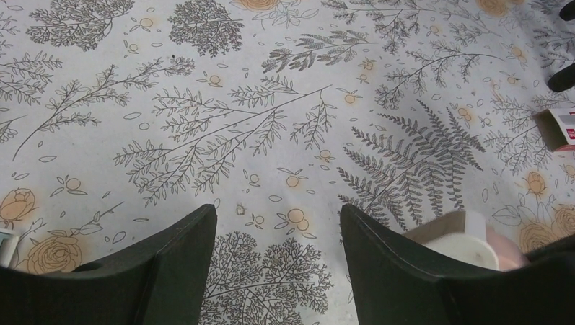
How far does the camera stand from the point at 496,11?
1.118ft

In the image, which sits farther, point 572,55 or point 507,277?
point 572,55

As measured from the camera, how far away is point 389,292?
83mm

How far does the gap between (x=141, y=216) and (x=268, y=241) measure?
80 millimetres

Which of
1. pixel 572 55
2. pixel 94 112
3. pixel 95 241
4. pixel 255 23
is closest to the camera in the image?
pixel 95 241

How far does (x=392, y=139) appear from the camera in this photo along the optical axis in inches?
9.75

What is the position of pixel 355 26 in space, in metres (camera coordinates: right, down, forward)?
(0.062, -0.125, 0.286)

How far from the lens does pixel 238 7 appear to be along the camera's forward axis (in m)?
0.266

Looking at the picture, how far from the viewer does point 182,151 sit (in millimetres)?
208

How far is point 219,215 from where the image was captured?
19.7cm

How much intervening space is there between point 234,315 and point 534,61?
374 mm

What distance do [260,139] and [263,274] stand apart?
0.303 feet

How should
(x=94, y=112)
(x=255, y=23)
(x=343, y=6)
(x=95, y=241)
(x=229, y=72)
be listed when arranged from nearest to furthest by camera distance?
(x=95, y=241), (x=94, y=112), (x=229, y=72), (x=255, y=23), (x=343, y=6)

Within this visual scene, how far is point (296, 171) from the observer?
0.720ft

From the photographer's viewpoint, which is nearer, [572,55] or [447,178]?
[447,178]

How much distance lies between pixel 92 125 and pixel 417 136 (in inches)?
9.43

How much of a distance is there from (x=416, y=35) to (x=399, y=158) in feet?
0.448

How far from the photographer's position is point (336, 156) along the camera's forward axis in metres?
0.231

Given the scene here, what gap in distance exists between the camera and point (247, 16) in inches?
10.41

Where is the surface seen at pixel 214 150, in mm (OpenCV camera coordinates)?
(-50, -8, 213)

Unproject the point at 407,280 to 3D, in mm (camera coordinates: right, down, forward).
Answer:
(28, 27, 71)

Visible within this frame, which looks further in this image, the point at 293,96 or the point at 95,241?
the point at 293,96

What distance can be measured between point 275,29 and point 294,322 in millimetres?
225
